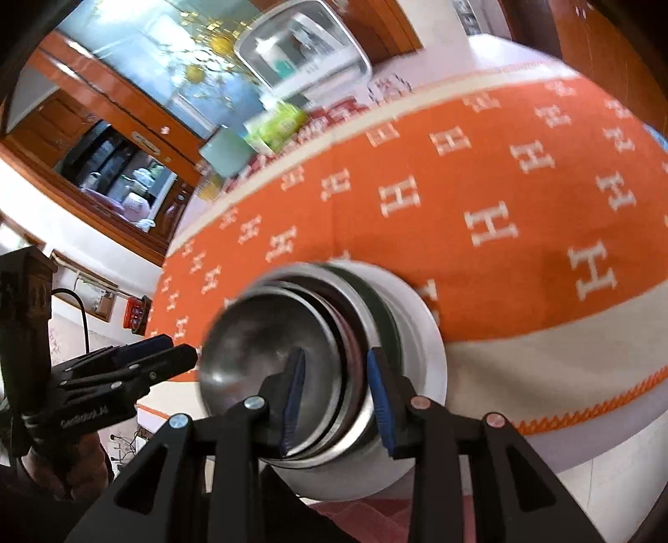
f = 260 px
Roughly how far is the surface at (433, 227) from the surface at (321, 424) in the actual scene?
~203 millimeters
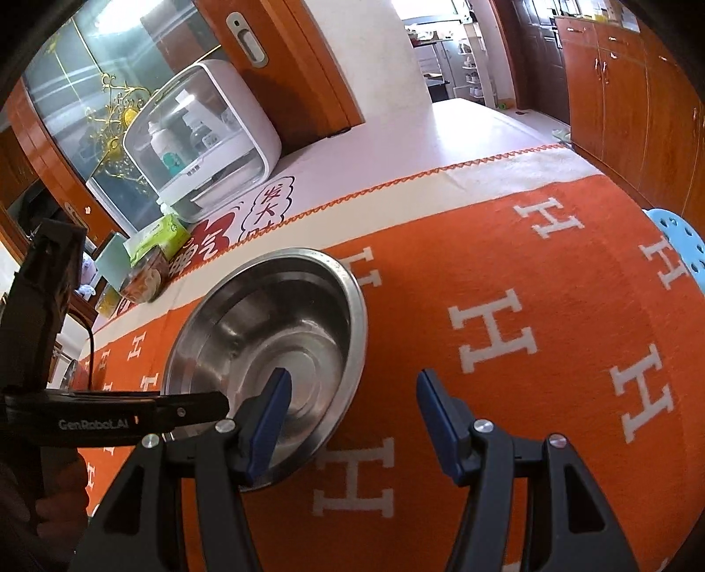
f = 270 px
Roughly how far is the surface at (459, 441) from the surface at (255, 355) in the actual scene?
~161 millimeters
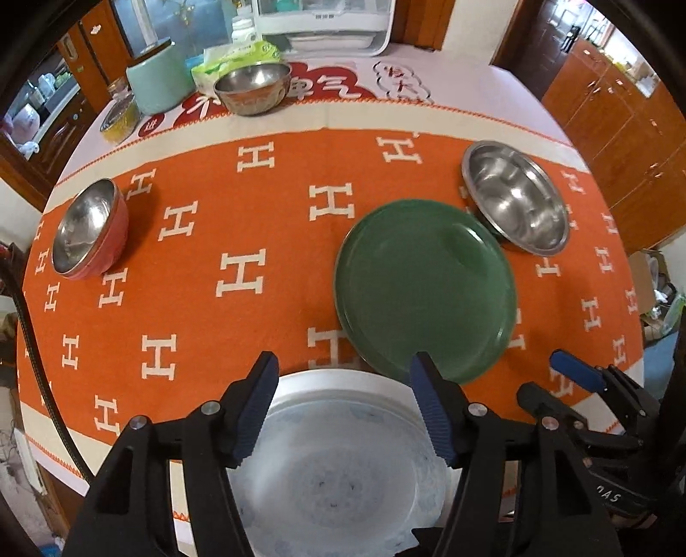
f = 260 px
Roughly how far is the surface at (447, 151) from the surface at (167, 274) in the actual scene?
~365 millimeters
